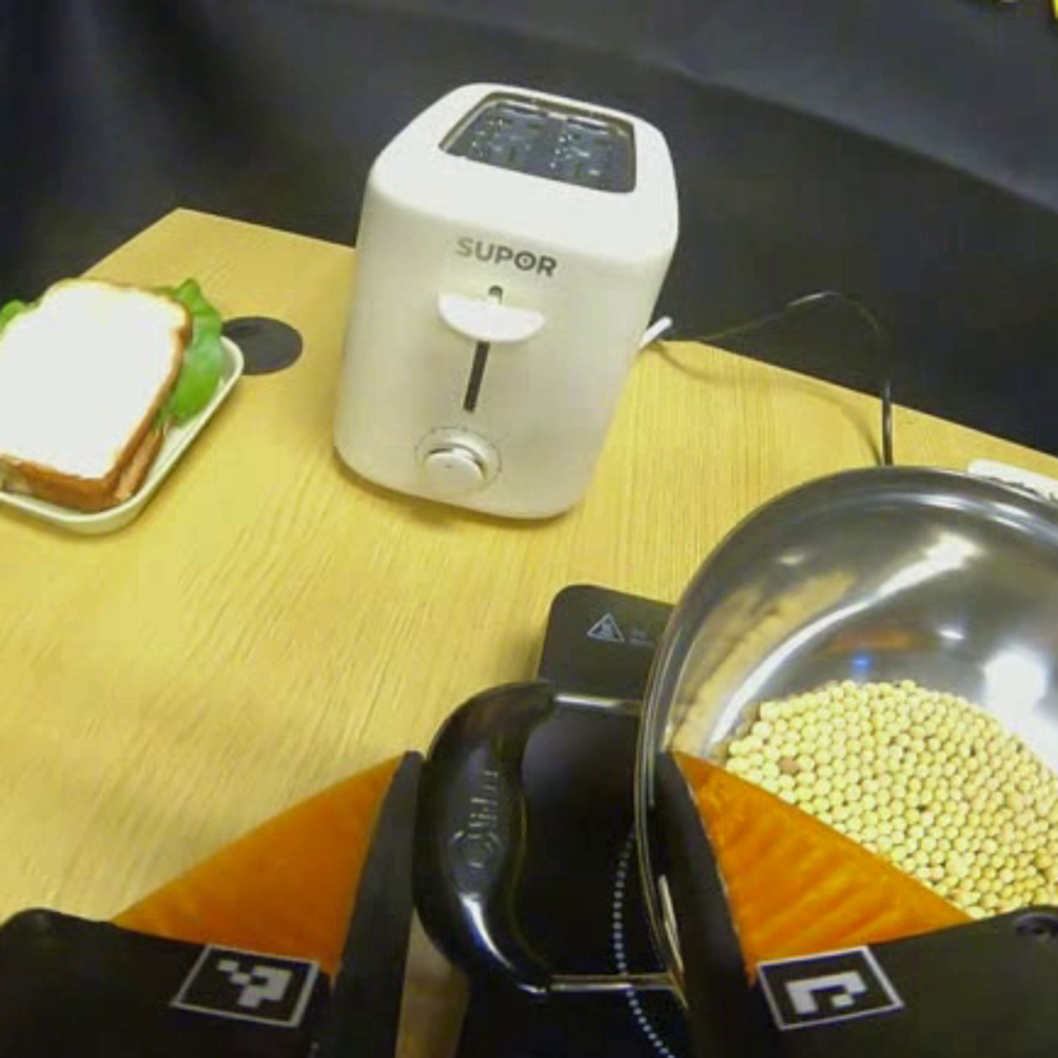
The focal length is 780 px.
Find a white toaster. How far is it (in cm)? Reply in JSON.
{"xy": [520, 198], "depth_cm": 25.3}
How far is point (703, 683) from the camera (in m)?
0.20
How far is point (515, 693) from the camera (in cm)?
14.0
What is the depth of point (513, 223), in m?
0.25
